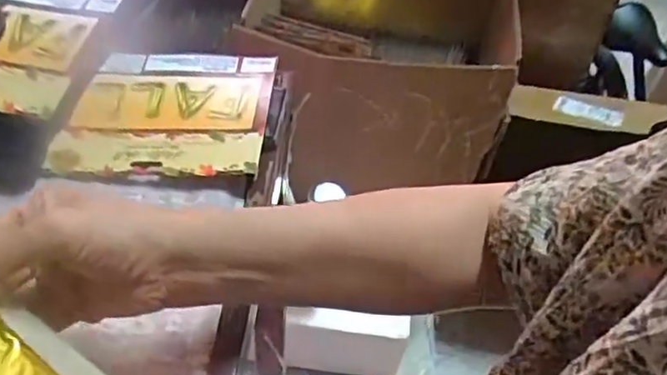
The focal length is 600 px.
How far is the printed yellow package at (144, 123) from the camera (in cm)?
54.6
